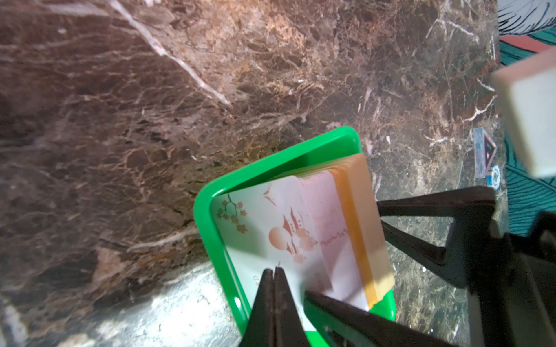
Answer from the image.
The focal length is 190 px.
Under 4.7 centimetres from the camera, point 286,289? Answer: No
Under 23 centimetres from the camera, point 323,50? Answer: Yes
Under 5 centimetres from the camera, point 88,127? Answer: No
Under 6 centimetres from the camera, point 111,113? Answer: No
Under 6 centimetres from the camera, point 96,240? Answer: No
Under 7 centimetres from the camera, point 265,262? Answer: No
